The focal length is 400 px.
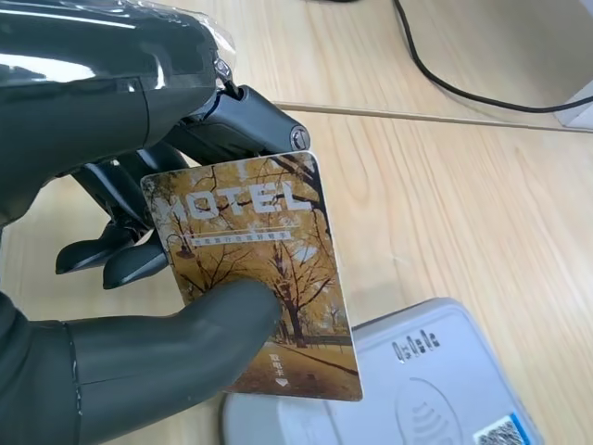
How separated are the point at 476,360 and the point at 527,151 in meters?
0.215

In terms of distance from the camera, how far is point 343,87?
0.943 feet

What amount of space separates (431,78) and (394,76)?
0.036m

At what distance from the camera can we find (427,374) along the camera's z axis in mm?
165

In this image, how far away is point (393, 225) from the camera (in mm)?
235

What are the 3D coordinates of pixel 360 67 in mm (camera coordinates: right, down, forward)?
(48, -118, 308)

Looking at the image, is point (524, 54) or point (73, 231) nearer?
point (73, 231)

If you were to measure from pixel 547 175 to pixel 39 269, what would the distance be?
13.45 inches

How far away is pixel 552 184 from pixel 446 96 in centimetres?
10.4

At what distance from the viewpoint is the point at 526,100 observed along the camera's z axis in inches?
14.43

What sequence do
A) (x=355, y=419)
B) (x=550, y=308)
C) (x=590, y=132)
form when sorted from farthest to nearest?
(x=590, y=132), (x=550, y=308), (x=355, y=419)

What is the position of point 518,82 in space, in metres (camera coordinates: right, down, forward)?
(0.203, -0.129, 0.379)

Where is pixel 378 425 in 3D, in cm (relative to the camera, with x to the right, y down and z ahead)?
(3.0, 7.6, 15.1)

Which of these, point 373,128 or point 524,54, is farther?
point 524,54

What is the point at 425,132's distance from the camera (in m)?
0.293

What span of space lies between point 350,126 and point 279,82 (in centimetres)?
5.6

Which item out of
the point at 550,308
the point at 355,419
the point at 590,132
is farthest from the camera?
the point at 590,132

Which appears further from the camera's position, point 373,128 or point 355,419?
point 373,128

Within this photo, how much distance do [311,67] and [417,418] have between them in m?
0.232

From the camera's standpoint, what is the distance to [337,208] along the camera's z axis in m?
0.229

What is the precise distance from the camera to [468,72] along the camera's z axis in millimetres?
356

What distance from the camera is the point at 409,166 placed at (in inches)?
10.54

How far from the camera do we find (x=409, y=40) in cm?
34.5
